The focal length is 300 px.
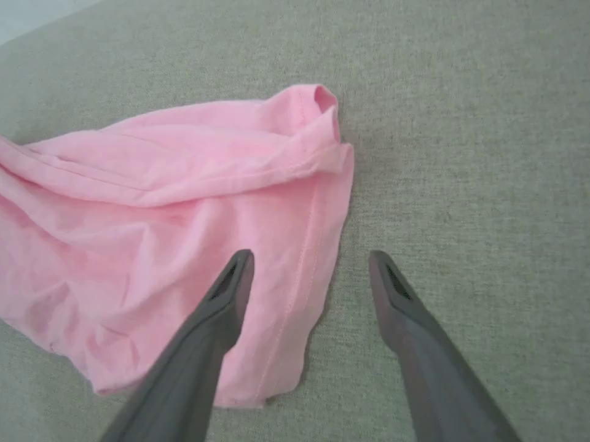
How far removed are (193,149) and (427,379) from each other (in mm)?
158

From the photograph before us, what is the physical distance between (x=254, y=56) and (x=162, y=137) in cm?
8.1

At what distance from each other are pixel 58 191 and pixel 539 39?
287 millimetres

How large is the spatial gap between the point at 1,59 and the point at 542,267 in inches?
25.67

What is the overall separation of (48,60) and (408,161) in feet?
1.341

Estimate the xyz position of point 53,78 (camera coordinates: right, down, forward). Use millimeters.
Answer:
(-239, -141, 314)

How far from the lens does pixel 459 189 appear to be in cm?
13.1

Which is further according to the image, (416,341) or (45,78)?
(45,78)

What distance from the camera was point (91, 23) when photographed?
0.352 metres

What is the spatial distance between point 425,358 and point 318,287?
0.076m

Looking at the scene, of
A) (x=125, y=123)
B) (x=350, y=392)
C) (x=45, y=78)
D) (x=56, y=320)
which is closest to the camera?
(x=350, y=392)

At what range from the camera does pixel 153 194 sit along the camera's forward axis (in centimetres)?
16.8

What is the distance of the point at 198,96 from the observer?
8.22 inches

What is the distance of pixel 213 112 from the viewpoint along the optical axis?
186 mm

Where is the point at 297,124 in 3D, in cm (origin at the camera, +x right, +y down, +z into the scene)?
(0.2, -5.0, 15.9)

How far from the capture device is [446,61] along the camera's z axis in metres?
0.157

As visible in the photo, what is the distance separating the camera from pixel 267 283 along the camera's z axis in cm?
13.7

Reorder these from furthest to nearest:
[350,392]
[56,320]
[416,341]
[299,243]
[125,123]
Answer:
1. [125,123]
2. [56,320]
3. [299,243]
4. [350,392]
5. [416,341]

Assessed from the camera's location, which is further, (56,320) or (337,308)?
(56,320)

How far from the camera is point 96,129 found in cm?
22.4

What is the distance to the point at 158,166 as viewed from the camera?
17.8cm

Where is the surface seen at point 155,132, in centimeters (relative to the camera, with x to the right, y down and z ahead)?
(-8.4, -5.4, 19.1)

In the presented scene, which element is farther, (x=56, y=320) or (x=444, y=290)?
(x=56, y=320)
